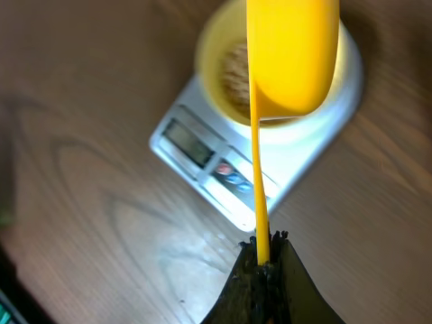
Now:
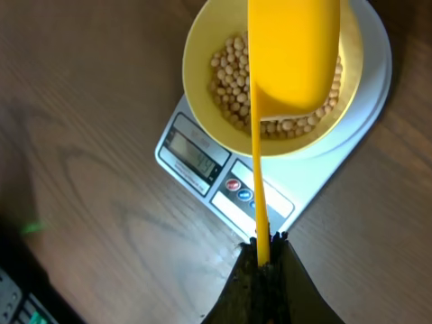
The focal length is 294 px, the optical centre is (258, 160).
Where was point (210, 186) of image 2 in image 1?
[202, 170]
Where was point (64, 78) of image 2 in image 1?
[67, 74]
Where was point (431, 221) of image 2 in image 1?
[391, 202]
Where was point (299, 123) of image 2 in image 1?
hidden
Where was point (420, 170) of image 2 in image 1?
[381, 160]
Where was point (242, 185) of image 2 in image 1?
[232, 169]
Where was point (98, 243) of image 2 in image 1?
[80, 231]
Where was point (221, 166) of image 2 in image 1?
[214, 152]
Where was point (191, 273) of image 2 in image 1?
[175, 258]
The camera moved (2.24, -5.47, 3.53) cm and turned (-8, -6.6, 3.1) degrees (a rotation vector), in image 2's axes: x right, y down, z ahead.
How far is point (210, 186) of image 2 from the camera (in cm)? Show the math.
Match in image 1: (202, 170)
Lens distortion: small
Without the rotation = (202, 170) rotated by (8, 6.6, -3.1) degrees = (236, 131)
Shift in y = 131 - 186 = -55 px
Pixels from centre = 131 - 160 = -29 px
Depth = (focal length · move down - pixels from centre · move ahead) / shift = (294 · (-5.47) - (-29) · 3.53) / (-55) = (-1608.18 - (-102.37)) / (-55) = -1505.81 / (-55) = 27.4 cm
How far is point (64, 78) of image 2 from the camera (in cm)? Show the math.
Match in image 1: (67, 74)
Lens distortion: small
Without the rotation = (67, 74) rotated by (8, 6.6, -3.1) degrees = (99, 44)
Shift in x = 99 - 64 = 35 px
Pixels from centre = 99 - 258 = -159 px
Depth = (focal length · move right - pixels from centre · move ahead) / shift = (294 · 2.24 - (-159) · 3.53) / 35 = (658.56 - (-561.27)) / 35 = 1219.83 / 35 = 34.9 cm
